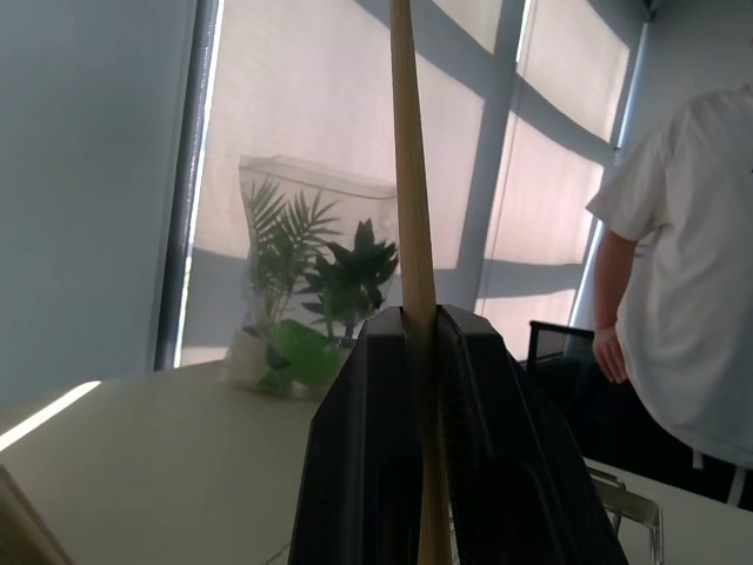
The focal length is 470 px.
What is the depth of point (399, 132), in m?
0.10
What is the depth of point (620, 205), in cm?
94.6
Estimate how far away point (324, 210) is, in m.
0.58
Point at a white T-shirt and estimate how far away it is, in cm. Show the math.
Location: (684, 188)
Opposite edges: (670, 120), (670, 433)
Size in the image = 433 - 120 = 313 px
True size ~ 60.7 cm
Depth = focal length * true size / size in the image = 470 * 60.7 / 313 = 91.1 cm
